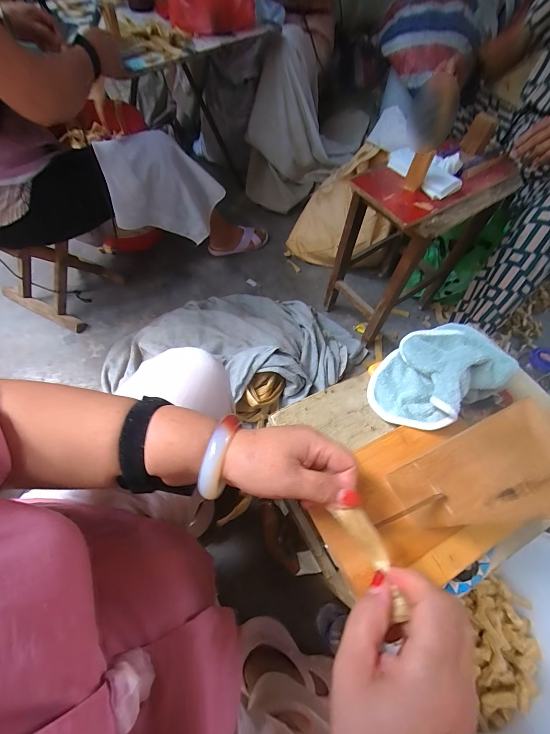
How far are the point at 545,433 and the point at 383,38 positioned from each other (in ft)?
7.306

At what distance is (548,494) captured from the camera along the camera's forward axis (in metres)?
0.163

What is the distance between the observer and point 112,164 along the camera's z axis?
0.733 meters

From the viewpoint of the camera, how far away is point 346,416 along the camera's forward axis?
0.392 metres

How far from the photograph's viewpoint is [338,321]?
1071 mm

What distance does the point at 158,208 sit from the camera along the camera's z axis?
0.862m

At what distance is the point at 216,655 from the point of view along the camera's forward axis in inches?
12.02

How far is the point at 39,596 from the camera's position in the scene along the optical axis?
0.570 feet

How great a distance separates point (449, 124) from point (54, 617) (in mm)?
1438

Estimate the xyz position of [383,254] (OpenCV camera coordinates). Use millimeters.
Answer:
(378, -393, 1091)

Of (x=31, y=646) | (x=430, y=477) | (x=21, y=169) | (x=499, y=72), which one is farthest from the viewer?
(x=499, y=72)

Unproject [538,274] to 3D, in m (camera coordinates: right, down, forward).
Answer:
(0.651, -0.229, 0.771)

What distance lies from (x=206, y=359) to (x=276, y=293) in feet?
2.534

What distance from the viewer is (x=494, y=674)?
51.6cm

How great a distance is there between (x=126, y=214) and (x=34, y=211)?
23.4 centimetres

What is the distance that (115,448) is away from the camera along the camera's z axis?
0.250 metres

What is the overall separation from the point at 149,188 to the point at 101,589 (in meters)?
0.852

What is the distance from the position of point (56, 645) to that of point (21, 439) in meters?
0.141

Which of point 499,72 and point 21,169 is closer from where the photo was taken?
point 21,169

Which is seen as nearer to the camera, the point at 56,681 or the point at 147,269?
the point at 56,681

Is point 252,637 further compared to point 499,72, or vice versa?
point 499,72

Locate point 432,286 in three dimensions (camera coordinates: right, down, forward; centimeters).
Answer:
(52.1, -26.6, 103.2)

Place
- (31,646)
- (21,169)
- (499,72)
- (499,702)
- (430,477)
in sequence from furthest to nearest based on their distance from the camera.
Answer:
(499,72) > (21,169) > (499,702) > (430,477) > (31,646)
